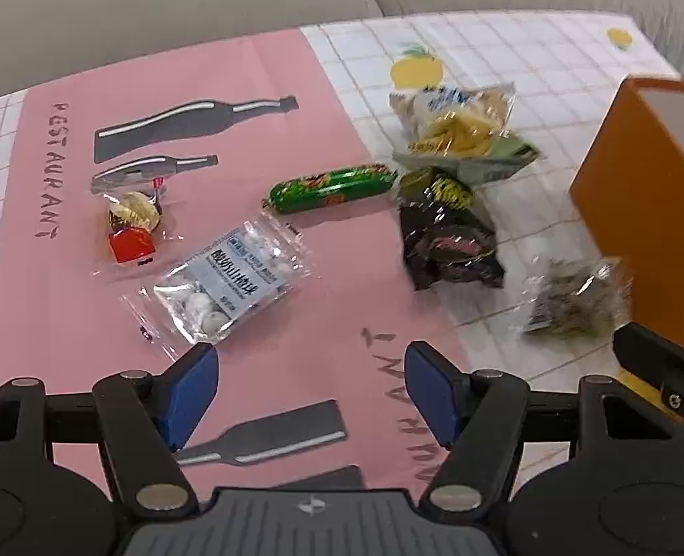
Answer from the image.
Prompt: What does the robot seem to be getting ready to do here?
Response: Picking up small wrapped items

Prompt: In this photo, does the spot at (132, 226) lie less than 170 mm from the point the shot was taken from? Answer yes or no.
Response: No

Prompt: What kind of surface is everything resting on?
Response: A pink and white patterned tablecloth

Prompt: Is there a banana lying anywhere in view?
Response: No, there is no banana in view.

